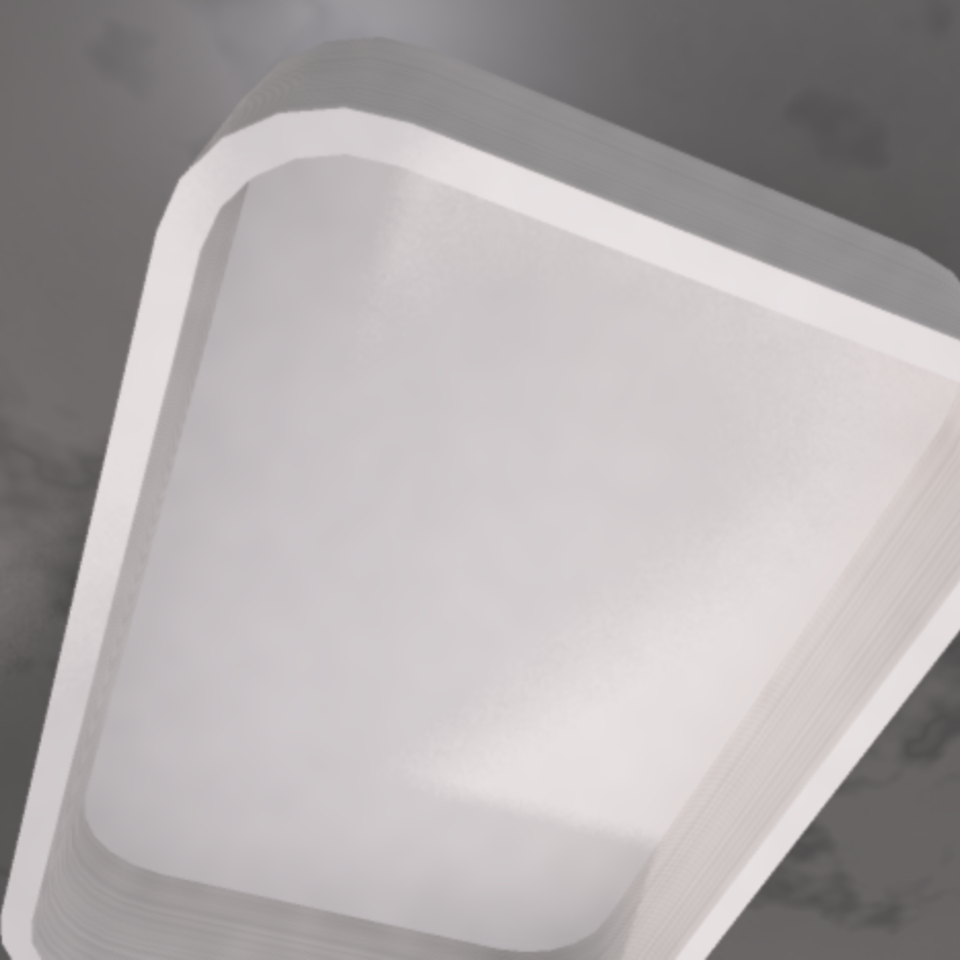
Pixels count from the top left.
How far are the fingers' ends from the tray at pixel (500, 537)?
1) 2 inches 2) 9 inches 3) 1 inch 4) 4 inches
1) 2 inches
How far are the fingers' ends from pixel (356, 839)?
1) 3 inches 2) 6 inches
1) 3 inches
